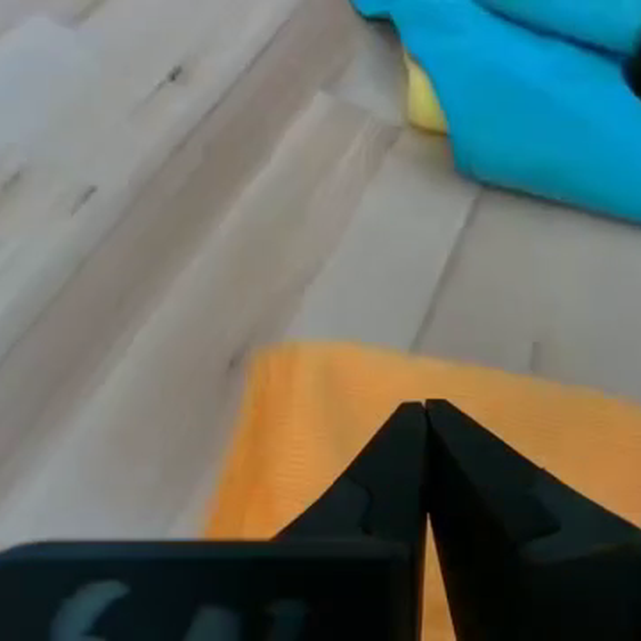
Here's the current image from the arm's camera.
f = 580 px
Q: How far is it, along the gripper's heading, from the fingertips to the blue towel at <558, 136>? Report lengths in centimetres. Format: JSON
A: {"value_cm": 17.2}
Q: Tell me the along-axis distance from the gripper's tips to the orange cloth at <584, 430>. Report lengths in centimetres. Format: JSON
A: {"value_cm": 5.9}
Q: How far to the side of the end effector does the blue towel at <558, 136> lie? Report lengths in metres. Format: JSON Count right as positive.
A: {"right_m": 0.074}
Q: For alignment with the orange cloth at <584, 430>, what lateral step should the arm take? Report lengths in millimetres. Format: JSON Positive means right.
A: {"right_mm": 56}
